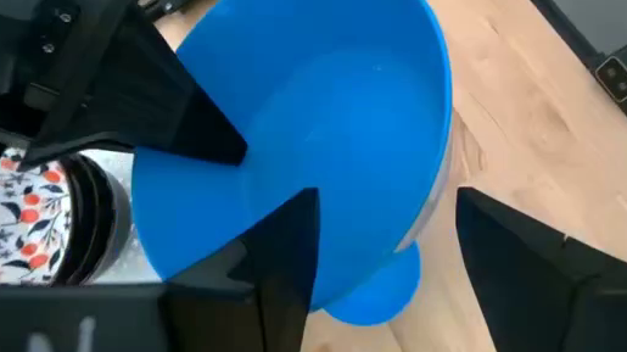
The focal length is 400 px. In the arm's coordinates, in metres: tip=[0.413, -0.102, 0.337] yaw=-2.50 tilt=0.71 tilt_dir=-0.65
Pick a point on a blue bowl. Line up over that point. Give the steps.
Blue bowl: at (312, 55)
Going straight down, the gripper lands at: (406, 224)
Error right in the picture: about -0.040 m
Error up in the picture: about 0.076 m
Picture right, in the arm's axes = (cos(yaw), sin(yaw)) = (cos(-2.50), sin(-2.50)) = (-0.801, -0.598)
Picture up, in the arm's axes = (-sin(yaw), cos(yaw)) = (0.598, -0.801)
Move = error right * picture right + error up * picture up = -0.040 * (-0.801, -0.598) + 0.076 * (0.598, -0.801) = (0.077, -0.037) m
Target = tip + move = (0.413, -0.102) + (0.077, -0.037) = (0.490, -0.139) m
Distance to move = sqrt(0.077^2 + (-0.037)^2) = 0.085 m
Lined up already (within 0.02 m)? 0.085 >= 0.02, so no
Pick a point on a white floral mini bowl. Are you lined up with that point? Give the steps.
White floral mini bowl: at (17, 223)
Going straight down, the gripper lands at: (406, 224)
Error right in the picture: about -0.341 m
Error up in the picture: about 0.024 m
Picture right, in the arm's axes = (cos(yaw), sin(yaw)) = (cos(-2.50), sin(-2.50)) = (-0.801, -0.598)
Picture up, in the arm's axes = (-sin(yaw), cos(yaw)) = (0.598, -0.801)
Move = error right * picture right + error up * picture up = -0.341 * (-0.801, -0.598) + 0.024 * (0.598, -0.801) = (0.287, 0.185) m
Target = tip + move = (0.413, -0.102) + (0.287, 0.185) = (0.700, 0.083) m
Distance to move = sqrt(0.287^2 + 0.185^2) = 0.341 m
Lined up (within 0.02 m)? 0.341 >= 0.02, so no
